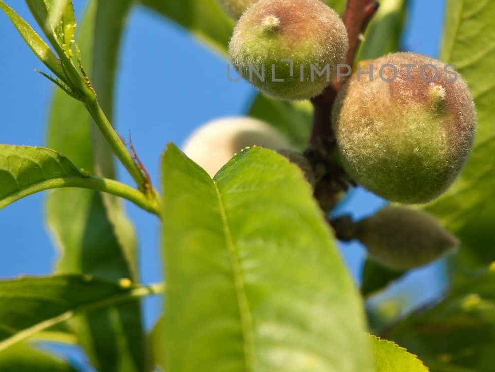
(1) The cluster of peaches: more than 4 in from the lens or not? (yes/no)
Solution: yes
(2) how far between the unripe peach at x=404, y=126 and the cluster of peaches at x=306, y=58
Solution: roughly 0.7 in
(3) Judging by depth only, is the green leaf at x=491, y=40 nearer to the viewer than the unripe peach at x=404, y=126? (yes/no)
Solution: no
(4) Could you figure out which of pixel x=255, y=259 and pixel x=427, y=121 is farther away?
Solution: pixel x=427, y=121
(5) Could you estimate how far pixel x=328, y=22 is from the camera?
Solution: roughly 6.8 in
